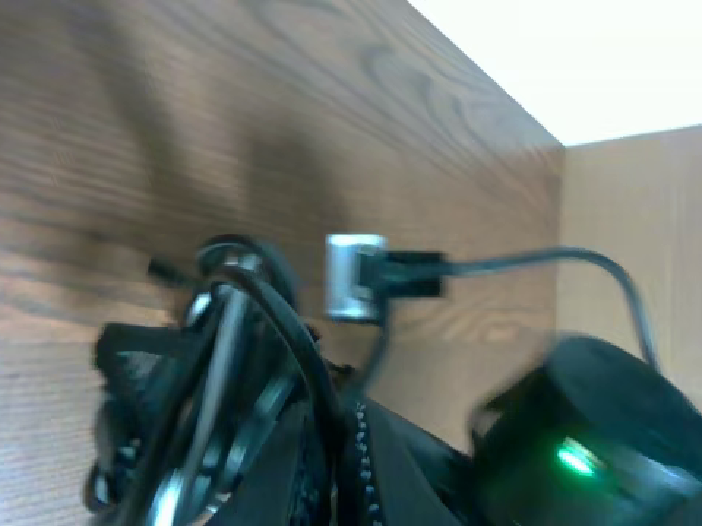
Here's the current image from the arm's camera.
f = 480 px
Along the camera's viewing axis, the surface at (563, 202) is 84.8 cm out.
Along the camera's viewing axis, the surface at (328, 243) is 40.4 cm out.
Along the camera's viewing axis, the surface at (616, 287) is 78.9 cm out.
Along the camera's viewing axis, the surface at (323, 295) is 40.1 cm out.
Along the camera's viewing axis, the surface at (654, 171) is 77.2 cm out.
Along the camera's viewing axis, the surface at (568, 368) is 15.2 cm out.
